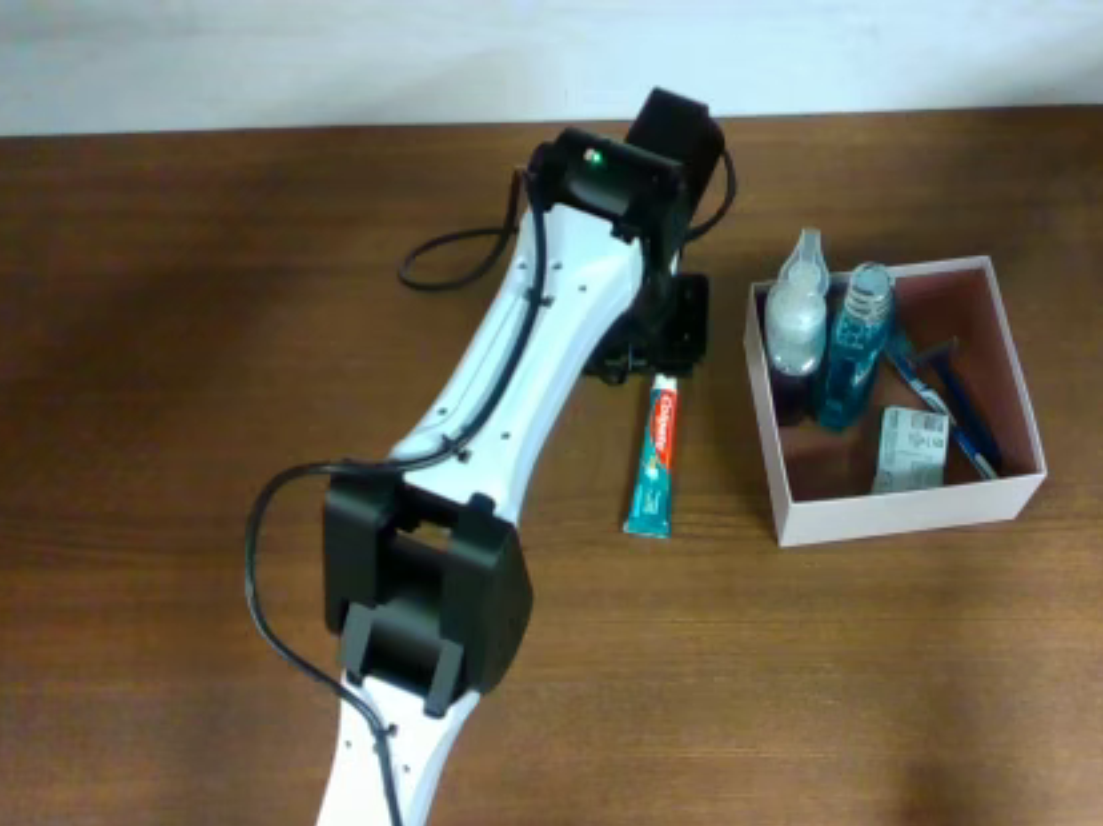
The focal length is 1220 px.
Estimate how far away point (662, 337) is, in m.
0.812
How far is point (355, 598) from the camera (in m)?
0.602
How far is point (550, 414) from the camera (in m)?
0.621
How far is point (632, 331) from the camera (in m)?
0.785
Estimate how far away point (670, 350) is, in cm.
81.7
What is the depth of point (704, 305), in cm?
82.7
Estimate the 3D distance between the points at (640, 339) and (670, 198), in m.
0.155
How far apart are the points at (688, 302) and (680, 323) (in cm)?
1.7
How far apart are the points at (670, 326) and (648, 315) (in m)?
0.045
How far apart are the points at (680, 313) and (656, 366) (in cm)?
4.0
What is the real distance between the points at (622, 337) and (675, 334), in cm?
4.4
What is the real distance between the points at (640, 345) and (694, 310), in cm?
4.8
